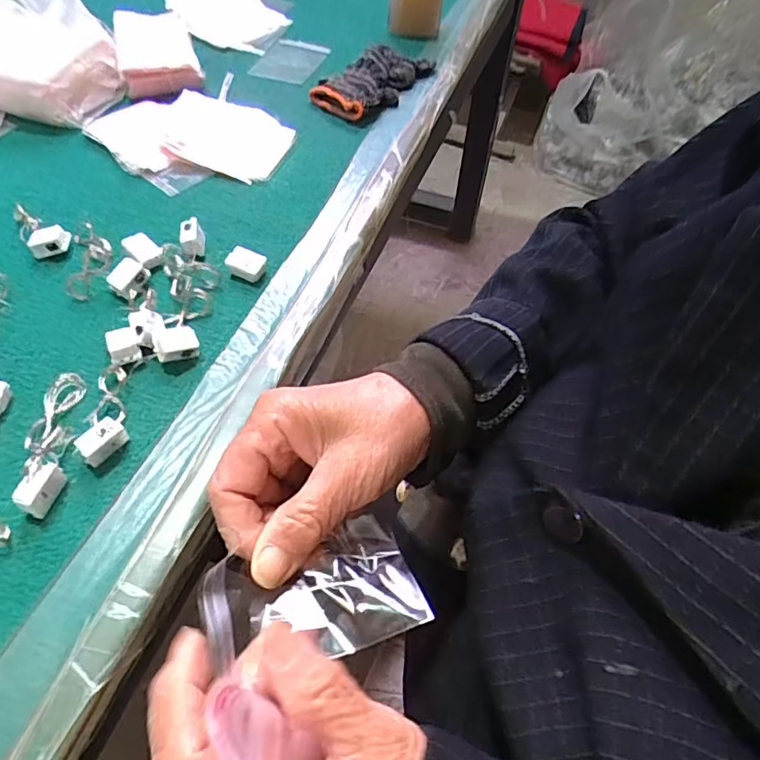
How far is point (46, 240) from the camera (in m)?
0.433
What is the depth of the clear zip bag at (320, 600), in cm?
22.5
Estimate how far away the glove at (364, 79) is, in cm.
59.0
